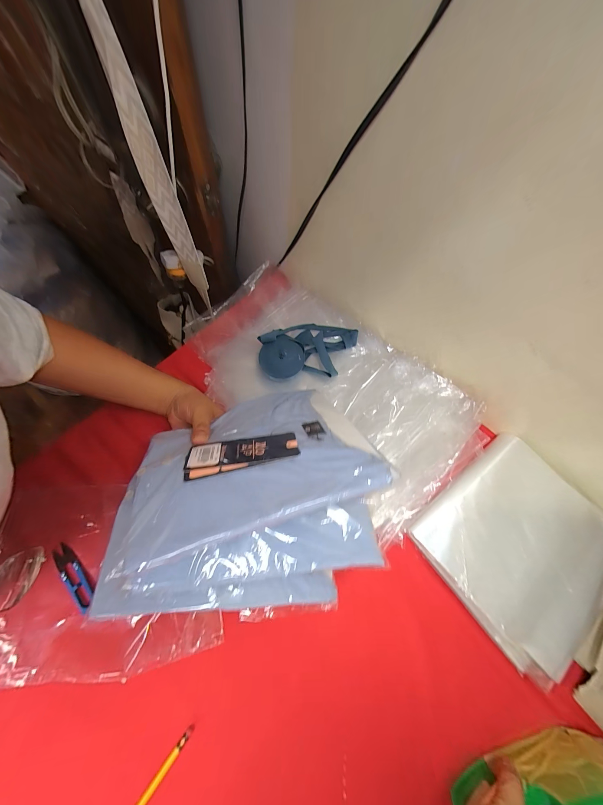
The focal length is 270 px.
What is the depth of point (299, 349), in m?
0.463
